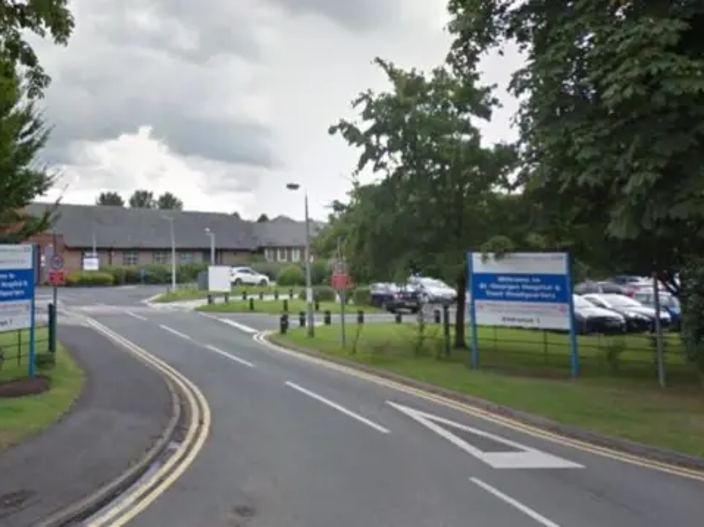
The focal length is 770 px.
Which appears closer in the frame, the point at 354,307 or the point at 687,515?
the point at 687,515

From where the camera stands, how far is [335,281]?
24.6 meters

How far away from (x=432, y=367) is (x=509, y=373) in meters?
2.00

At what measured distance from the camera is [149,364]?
2045 centimetres

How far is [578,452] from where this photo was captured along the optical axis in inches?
423

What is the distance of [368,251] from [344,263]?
223cm

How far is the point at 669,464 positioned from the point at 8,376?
13.5m

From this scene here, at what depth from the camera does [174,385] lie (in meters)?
16.8

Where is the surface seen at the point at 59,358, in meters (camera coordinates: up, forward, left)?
(-2.60, 20.77, 7.96)

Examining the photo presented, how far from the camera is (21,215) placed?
977 inches

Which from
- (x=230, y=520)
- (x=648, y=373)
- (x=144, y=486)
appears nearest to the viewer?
(x=230, y=520)

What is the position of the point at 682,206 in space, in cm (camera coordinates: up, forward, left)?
(89, 1209, -514)

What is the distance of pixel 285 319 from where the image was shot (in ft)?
100

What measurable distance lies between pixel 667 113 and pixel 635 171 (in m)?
1.05

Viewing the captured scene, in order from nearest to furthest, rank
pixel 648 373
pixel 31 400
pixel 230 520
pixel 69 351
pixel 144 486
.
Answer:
pixel 230 520 → pixel 144 486 → pixel 31 400 → pixel 648 373 → pixel 69 351

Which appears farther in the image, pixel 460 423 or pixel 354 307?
pixel 354 307

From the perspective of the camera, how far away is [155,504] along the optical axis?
791 centimetres

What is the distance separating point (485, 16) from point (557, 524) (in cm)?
1312

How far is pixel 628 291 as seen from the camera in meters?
46.4

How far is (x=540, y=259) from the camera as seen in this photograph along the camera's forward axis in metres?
18.8

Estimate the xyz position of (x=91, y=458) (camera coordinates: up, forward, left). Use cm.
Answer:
(-248, 970, 330)

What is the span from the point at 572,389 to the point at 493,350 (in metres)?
8.35

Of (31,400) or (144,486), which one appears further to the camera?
(31,400)
